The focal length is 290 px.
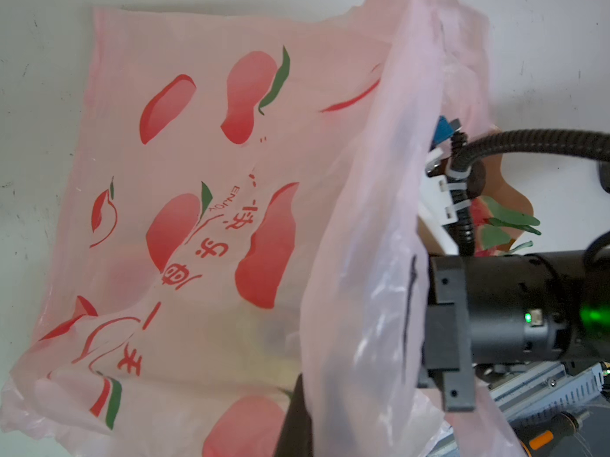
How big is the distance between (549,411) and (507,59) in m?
0.49

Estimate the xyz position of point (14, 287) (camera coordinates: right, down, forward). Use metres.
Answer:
(-0.268, 0.051, 0.277)

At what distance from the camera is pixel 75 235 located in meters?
0.28

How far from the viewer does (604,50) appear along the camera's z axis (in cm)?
49.5

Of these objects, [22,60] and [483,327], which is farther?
[22,60]

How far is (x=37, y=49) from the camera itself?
29.5 cm

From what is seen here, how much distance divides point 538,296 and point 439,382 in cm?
6.7

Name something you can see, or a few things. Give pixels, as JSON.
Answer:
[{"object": "pink-red dragon fruit", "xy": [480, 213]}]

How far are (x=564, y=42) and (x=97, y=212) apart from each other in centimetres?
70.6

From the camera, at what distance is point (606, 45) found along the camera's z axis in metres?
0.50

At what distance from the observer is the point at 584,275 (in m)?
0.14

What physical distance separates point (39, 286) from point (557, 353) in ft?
1.31

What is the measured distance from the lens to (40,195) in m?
0.29

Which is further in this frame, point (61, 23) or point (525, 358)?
point (61, 23)

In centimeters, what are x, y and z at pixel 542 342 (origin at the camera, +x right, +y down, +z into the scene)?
(11.7, 5.3, 14.2)

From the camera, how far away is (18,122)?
286mm

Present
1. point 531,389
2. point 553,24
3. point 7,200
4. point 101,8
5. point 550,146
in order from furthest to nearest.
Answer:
point 553,24 > point 531,389 > point 101,8 > point 7,200 > point 550,146

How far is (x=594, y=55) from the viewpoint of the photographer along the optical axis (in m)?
0.49
